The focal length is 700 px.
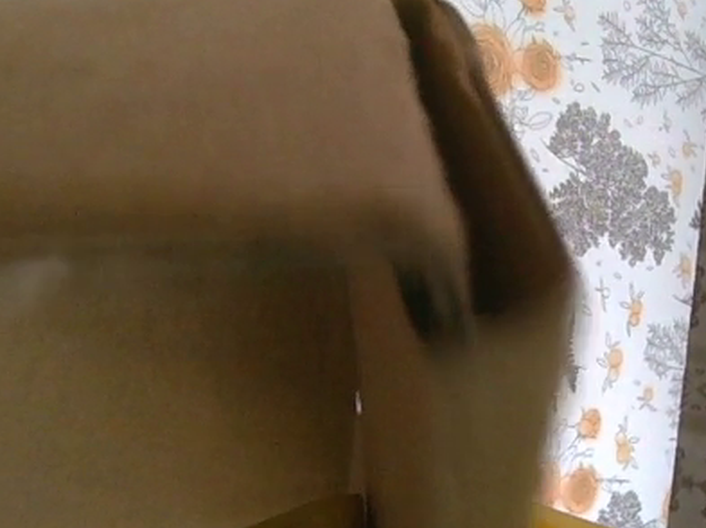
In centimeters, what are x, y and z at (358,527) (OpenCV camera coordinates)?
(0.1, 3.1, 8.2)

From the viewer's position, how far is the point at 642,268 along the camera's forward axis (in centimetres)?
44.2

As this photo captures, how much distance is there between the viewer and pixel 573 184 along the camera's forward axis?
407mm

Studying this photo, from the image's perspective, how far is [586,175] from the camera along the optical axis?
41.3 centimetres

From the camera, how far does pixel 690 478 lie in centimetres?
50.5

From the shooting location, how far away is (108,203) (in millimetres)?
64

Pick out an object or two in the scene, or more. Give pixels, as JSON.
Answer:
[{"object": "cardboard wall", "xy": [448, 422]}]

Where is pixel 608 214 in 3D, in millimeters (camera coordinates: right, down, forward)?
(158, -30, 423)

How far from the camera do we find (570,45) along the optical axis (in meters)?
0.405

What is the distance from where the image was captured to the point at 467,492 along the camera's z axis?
2.30 inches

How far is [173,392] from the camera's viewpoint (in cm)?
15.8
